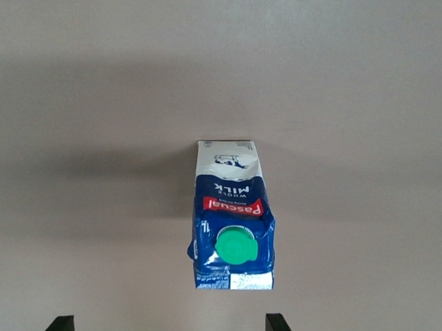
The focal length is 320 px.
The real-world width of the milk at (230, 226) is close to 7 cm.
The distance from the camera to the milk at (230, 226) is 27 cm.
